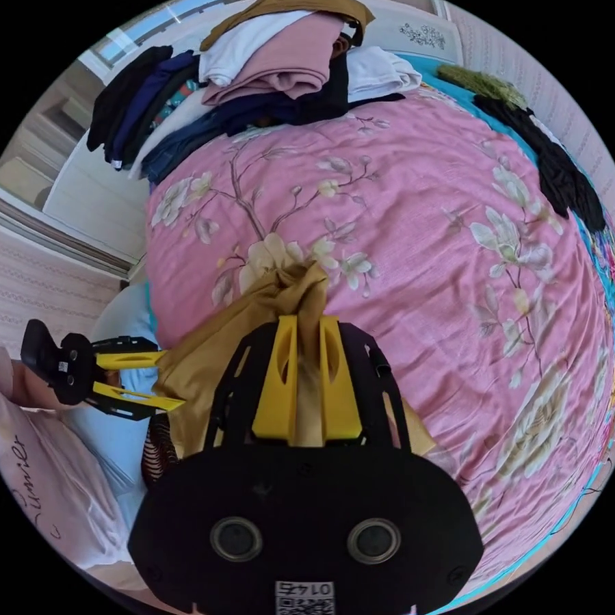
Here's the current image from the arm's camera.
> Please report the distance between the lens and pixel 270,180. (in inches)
9 in.
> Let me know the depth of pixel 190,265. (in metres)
0.25 m.
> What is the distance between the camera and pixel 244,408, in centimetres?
6 cm.
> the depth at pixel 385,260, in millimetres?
192 mm.
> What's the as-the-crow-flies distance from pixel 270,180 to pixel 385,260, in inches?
8 in.
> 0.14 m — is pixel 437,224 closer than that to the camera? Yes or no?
No.
